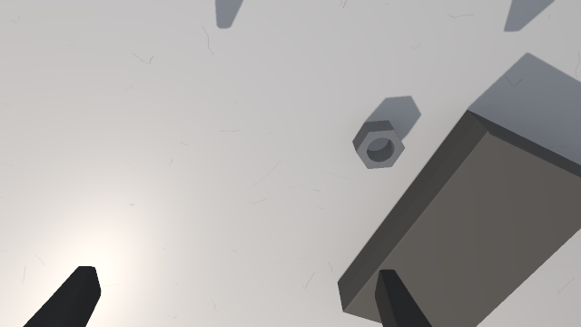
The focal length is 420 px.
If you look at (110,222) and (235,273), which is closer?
(110,222)

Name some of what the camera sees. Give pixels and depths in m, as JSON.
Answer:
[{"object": "nut", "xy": [383, 153], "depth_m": 0.194}, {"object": "box", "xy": [470, 225], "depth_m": 0.196}]

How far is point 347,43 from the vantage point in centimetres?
17.1

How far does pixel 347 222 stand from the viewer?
221 millimetres

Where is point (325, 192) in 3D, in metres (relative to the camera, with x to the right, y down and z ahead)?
(0.018, 0.014, 0.210)

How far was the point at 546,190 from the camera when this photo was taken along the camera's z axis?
0.613 ft

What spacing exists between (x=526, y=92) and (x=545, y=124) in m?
0.02

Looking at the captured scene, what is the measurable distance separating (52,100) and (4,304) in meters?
0.14

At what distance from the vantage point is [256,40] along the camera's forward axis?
0.553 feet

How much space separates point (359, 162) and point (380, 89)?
0.123 ft

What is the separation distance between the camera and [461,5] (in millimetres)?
165

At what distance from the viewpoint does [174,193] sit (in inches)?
8.10

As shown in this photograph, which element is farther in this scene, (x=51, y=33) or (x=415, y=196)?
(x=415, y=196)

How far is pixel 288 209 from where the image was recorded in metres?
0.21

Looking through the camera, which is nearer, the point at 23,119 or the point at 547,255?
the point at 23,119

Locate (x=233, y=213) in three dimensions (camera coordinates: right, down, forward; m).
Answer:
(-0.029, 0.026, 0.214)

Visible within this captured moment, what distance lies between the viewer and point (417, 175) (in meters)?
0.21

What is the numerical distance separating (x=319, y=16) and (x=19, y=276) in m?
0.21
